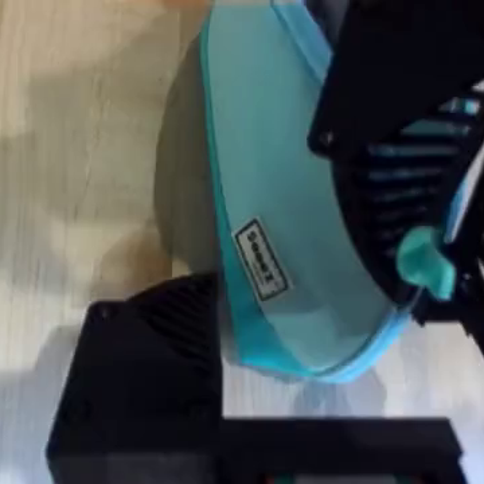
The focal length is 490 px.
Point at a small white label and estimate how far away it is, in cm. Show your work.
Pixel: (265, 270)
Opposite edges: (244, 228), (276, 295)
Span in pixels = √((276 - 244)² + (295 - 228)²) = 74 px
True span ≈ 3.6 cm
Distance from the camera = focal length · true span / span in pixels = 490 · 3.6 / 74 = 23.8 cm
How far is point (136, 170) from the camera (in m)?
0.247
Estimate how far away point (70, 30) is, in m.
0.253
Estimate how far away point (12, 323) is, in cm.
20.4
